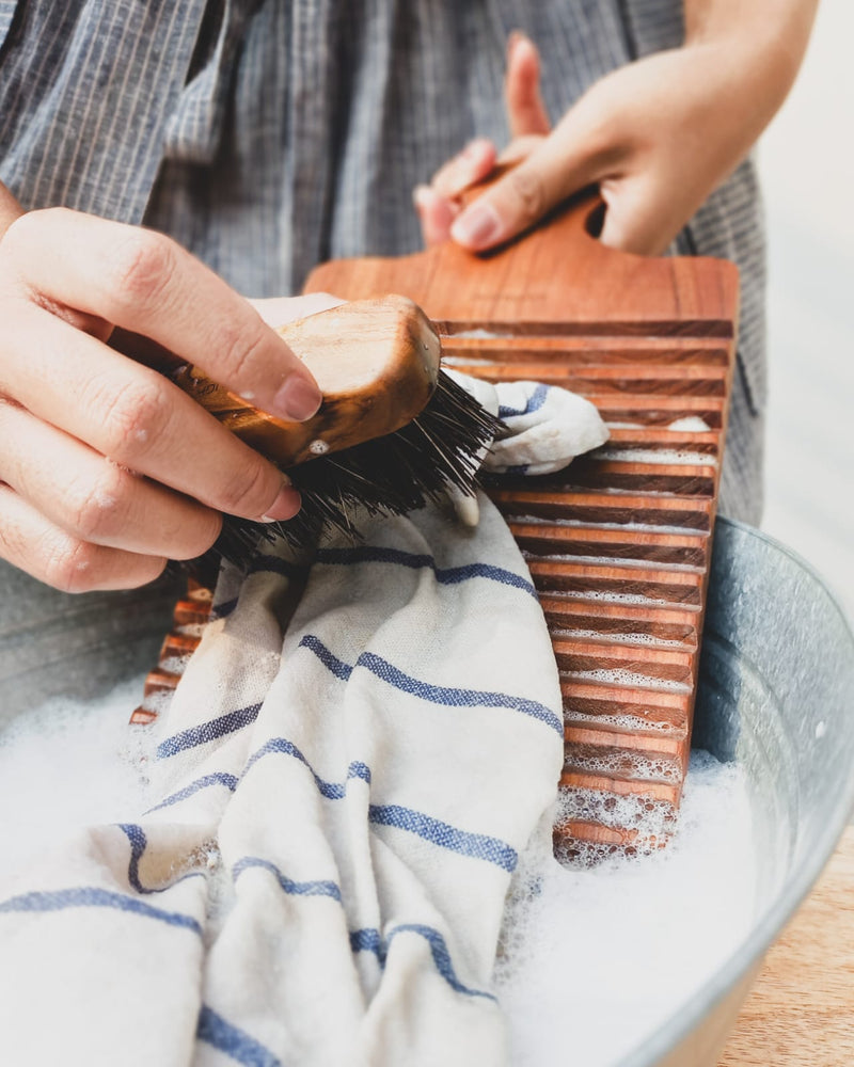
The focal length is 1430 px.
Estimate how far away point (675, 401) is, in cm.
46.6
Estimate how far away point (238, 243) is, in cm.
62.8
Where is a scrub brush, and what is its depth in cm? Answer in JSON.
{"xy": [358, 424], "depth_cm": 37.4}
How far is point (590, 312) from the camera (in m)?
0.50
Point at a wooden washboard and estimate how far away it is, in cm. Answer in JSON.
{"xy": [606, 497], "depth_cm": 45.0}
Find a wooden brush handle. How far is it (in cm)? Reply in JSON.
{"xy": [347, 375], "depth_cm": 37.2}
